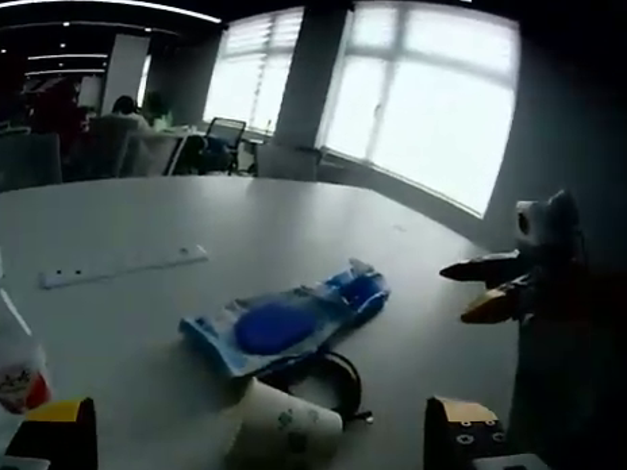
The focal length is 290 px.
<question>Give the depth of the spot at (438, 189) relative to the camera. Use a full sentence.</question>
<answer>The distance from the camera to the spot at (438, 189) is 2236 millimetres.</answer>
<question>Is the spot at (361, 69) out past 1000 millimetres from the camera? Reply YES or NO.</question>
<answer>YES</answer>
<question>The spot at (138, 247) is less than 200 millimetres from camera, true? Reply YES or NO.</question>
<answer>NO</answer>
